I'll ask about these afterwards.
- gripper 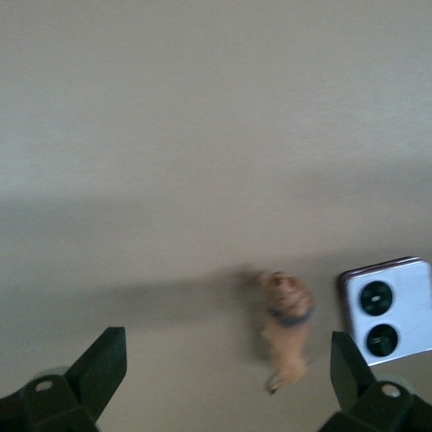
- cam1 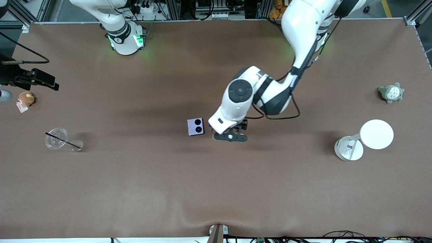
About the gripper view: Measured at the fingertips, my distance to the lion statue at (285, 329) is 9.7 centimeters.
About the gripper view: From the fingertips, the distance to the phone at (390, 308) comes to 18.5 centimeters.
